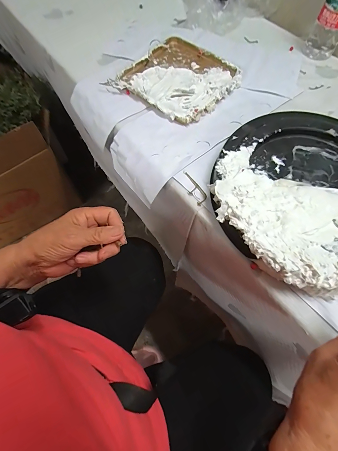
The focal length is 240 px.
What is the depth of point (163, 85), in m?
0.483
